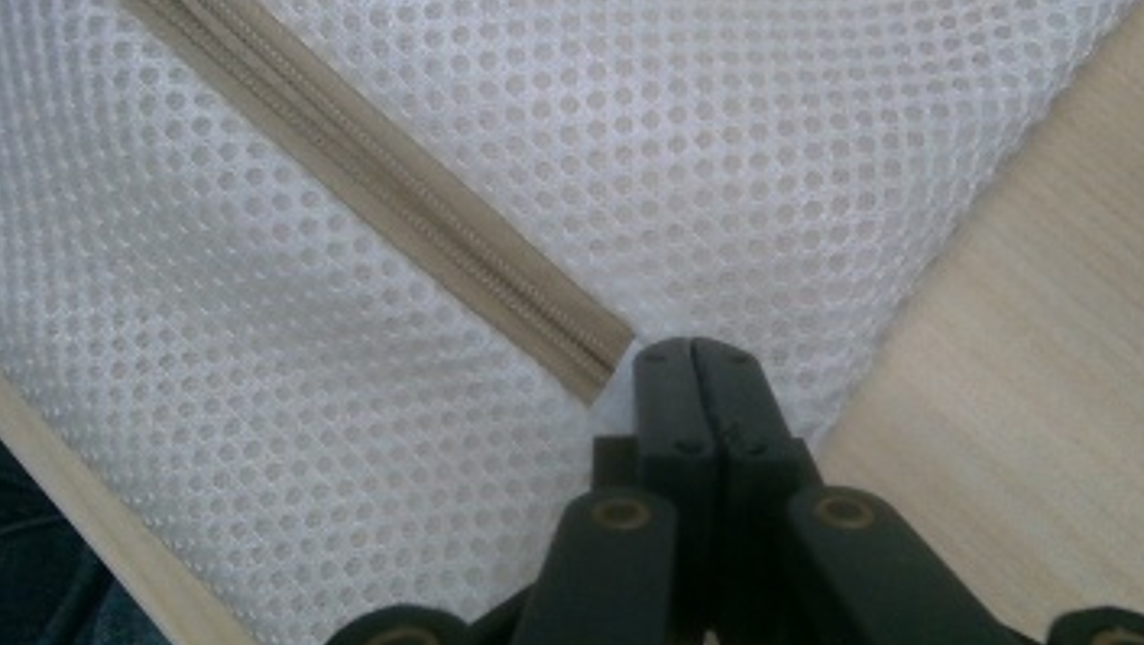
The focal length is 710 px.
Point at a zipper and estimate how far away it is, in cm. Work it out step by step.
Pixel: (377, 176)
Endpoints: (333, 190), (390, 124)
Size in the image = √((390 − 333)² + (190 − 124)²) = 87 px
Actual size ≈ 1.5 cm
Depth = focal length × actual size / size in the image = 710 × 1.5 / 87 = 12.2 cm
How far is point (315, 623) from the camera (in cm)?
10.0
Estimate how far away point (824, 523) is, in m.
0.065
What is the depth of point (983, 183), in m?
0.113
